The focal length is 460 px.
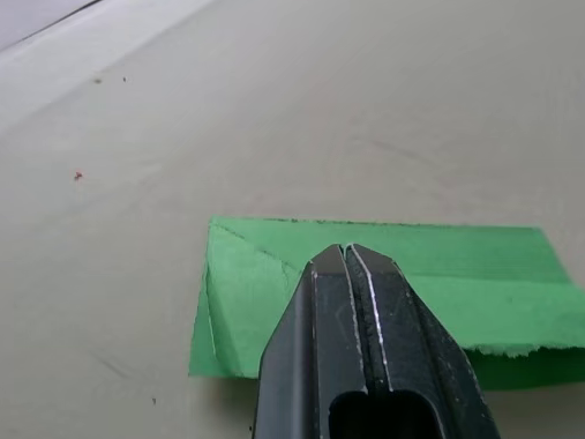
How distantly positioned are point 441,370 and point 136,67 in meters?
0.251

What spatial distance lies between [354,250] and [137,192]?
142 millimetres

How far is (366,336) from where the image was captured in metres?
0.064

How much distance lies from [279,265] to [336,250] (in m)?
0.075

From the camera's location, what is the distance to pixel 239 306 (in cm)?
14.8

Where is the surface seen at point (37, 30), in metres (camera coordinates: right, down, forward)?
(-0.156, -0.116, 0.285)

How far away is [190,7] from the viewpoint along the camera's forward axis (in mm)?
307

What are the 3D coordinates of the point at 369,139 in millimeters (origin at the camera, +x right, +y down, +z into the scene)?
(38, -40, 226)

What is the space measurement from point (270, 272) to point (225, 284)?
1.6cm

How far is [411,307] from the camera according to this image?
67 mm

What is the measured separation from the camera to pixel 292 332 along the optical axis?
0.222ft

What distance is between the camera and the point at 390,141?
0.736 feet

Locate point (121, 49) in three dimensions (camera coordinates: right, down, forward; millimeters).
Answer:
(-101, -100, 273)

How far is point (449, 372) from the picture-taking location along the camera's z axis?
61 millimetres

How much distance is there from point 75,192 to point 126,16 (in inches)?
6.04

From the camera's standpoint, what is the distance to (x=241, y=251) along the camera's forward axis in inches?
6.64

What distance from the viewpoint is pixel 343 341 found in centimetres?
6.3
